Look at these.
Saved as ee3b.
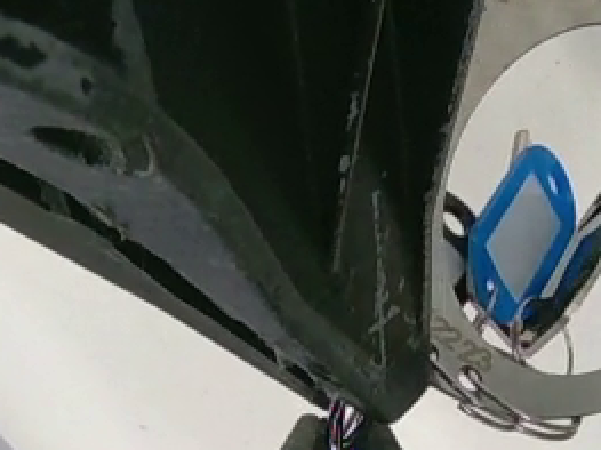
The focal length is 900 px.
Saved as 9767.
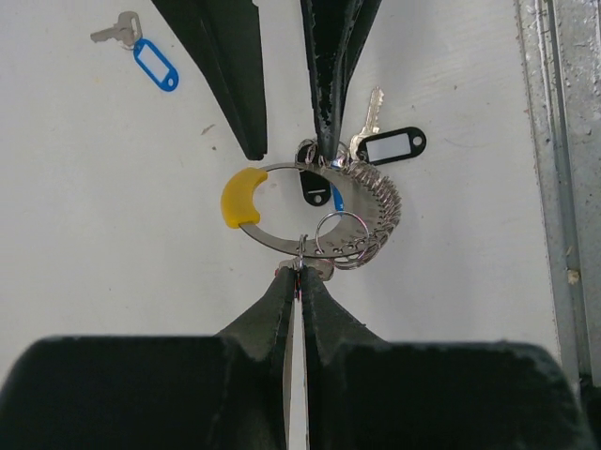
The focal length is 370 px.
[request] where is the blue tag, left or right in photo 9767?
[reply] left
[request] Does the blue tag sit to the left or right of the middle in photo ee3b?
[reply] right
